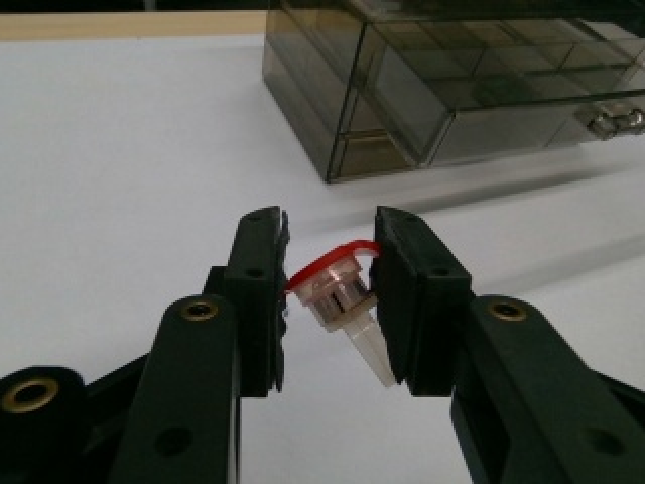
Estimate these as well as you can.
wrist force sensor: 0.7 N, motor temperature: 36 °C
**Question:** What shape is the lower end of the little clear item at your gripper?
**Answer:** Tapered, narrowing downward

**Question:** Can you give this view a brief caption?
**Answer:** Gripper jaws around a tiny capped tube

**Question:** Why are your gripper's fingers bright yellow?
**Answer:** They aren't yellow; they're black.

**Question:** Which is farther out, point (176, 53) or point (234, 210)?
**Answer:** point (176, 53)

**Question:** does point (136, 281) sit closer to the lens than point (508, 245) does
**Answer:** yes

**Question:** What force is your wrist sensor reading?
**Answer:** My wrist force sensor reads 0.7 N.

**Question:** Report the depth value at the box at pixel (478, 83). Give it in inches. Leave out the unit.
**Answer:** 10.1

